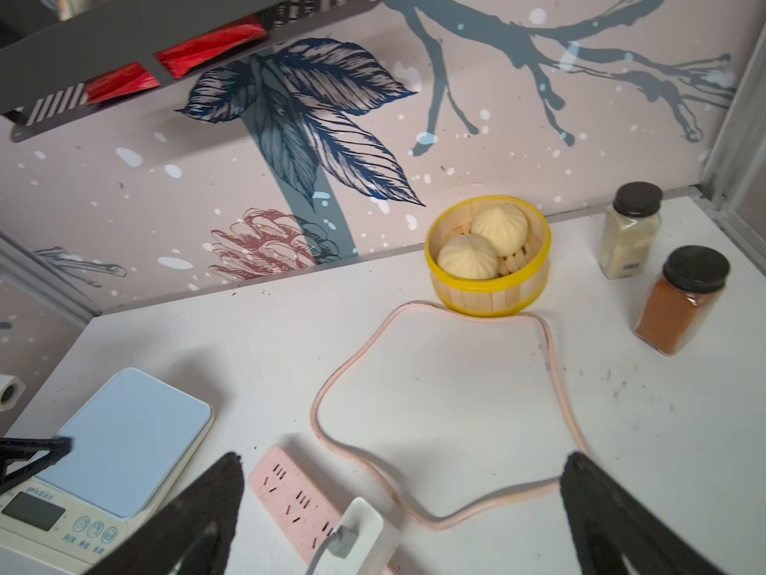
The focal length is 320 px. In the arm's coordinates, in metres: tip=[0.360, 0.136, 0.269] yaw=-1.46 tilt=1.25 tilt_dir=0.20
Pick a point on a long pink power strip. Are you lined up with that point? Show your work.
Long pink power strip: at (304, 513)
Going straight down, the gripper lands at: (476, 570)
Offset right in the picture: about -0.155 m
Offset up in the picture: about 0.038 m
Picture right, in the arm's axes = (cos(yaw), sin(yaw)) = (cos(-1.46), sin(-1.46)) = (0.111, -0.994)
Picture up, in the arm's axes = (-sin(yaw), cos(yaw)) = (0.994, 0.111)
Move = offset right * picture right + offset up * picture up = -0.155 * (0.111, -0.994) + 0.038 * (0.994, 0.111) = (0.021, 0.158) m
New position = tip + move = (0.360, 0.136) + (0.021, 0.158) = (0.381, 0.294) m
Distance to move = sqrt(0.021^2 + 0.158^2) = 0.159 m
Lined up (within 0.02 m)? 0.159 >= 0.02, so no
